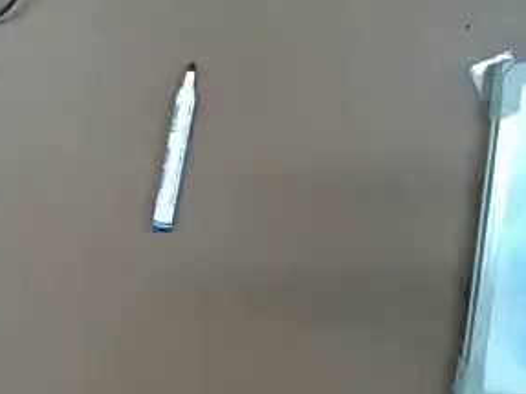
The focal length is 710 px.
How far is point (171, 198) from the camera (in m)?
0.58
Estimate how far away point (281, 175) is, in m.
0.58
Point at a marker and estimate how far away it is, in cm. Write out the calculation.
Location: (187, 94)
Edge pixels: (160, 232), (192, 65)
Apparent size = sqrt((192 - 160)^2 + (232 - 65)^2) = 170 px
Actual size: about 13.6 cm
Distance from the camera = focal length * actual size / apparent size = 710 * 13.6 / 170 = 56.8 cm
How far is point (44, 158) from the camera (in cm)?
57.7
